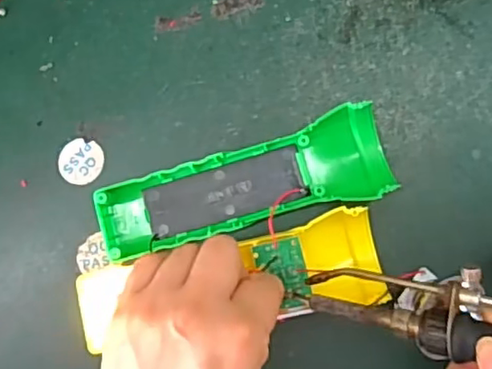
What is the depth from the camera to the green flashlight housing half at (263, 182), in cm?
33.4
